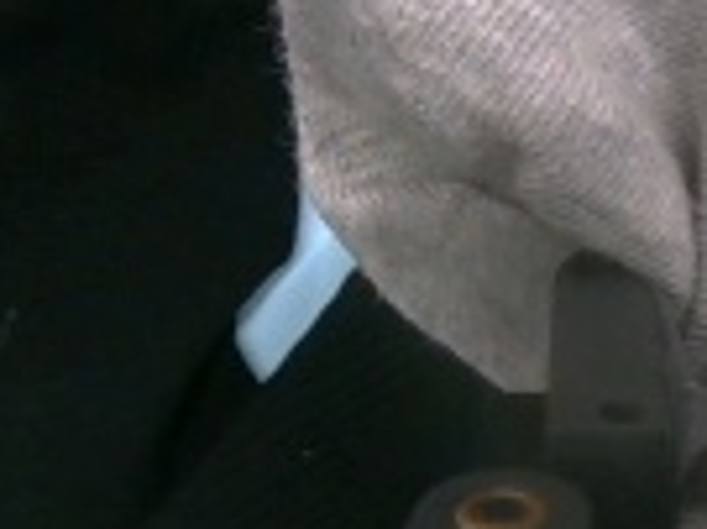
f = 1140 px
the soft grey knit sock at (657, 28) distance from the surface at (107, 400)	148 mm.
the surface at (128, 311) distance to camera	218 mm.
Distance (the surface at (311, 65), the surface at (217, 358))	126 mm.
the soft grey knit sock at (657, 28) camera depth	92 mm.
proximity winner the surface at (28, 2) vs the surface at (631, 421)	The surface at (631, 421).
